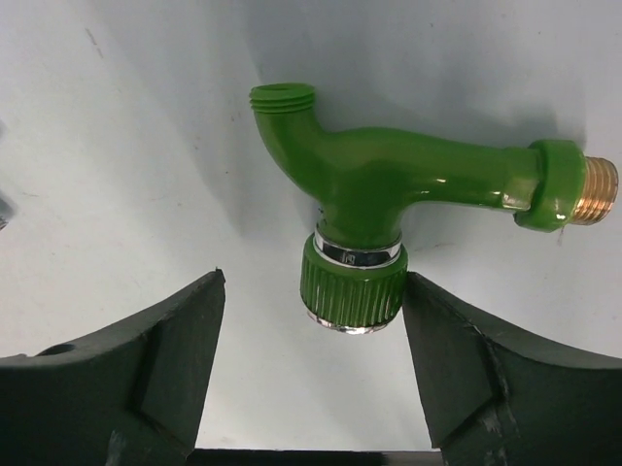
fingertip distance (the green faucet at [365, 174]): 5.4 cm
